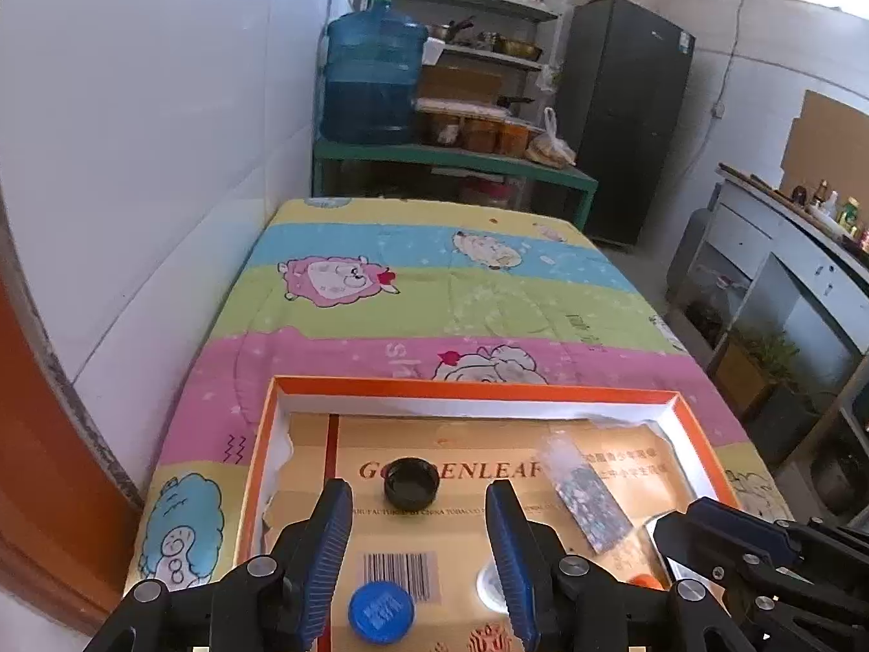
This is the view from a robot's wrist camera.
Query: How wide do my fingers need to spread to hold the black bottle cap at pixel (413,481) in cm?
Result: The black bottle cap at pixel (413,481): about 3.0 cm.
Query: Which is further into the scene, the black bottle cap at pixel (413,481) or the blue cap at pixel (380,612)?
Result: I think the black bottle cap.
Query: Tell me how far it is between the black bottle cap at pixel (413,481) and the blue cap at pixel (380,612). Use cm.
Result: Approximately 7.8 cm.
